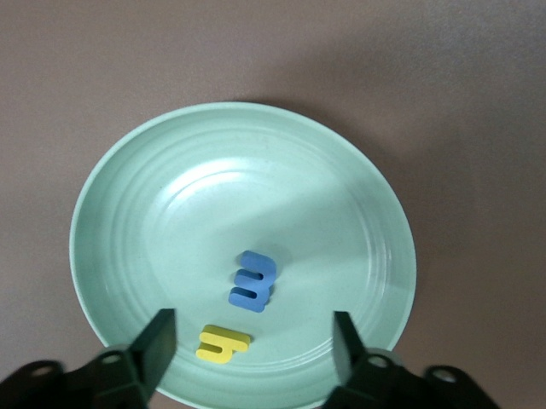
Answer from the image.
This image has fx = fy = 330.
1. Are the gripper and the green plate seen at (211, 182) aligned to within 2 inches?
No.
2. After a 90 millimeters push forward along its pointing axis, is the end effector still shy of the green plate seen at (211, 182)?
No.
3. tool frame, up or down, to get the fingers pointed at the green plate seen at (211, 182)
Up.
